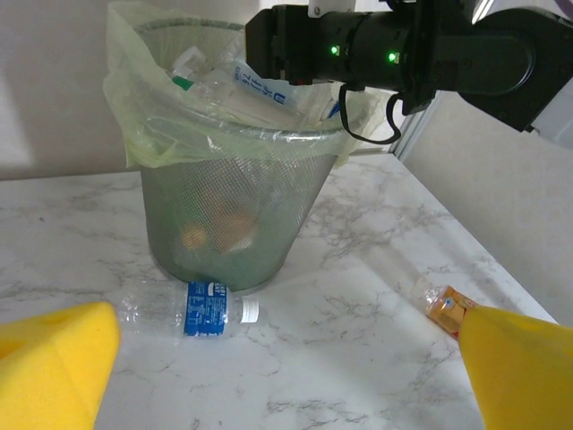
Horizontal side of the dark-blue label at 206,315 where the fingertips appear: right
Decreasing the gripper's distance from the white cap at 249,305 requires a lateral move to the left.
